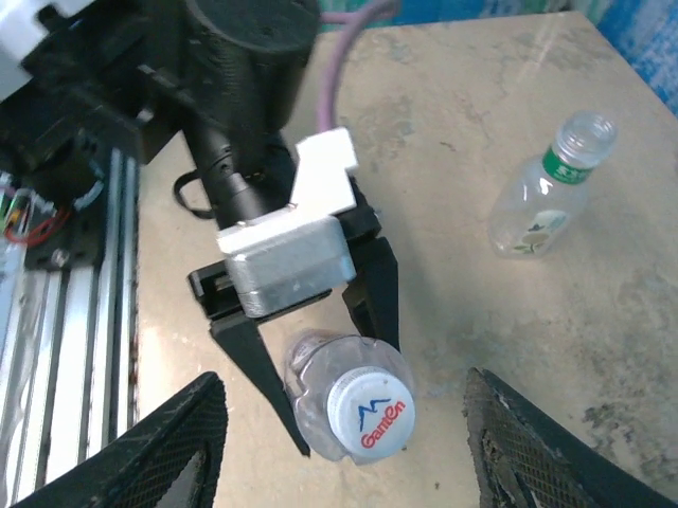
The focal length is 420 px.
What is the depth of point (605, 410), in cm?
36.4
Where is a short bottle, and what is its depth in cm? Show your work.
Location: (540, 203)
Opposite edges: (496, 252), (610, 122)
Size in pixels = √((610 - 496)² + (252 - 122)²) = 173 px
Real size ≈ 16.2 cm
Distance from the camera = focal length · real size / size in pixels = 420 · 16.2 / 173 = 39.3 cm
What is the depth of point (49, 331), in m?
0.378
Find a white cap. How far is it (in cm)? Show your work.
Location: (371, 404)
Opposite edges: (338, 380), (404, 445)
Size in pixels = √((404 - 338)² + (445 - 380)²) = 93 px
Real size ≈ 3.4 cm
Distance from the camera = focal length · real size / size in pixels = 420 · 3.4 / 93 = 15.4 cm
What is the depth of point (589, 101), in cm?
57.3
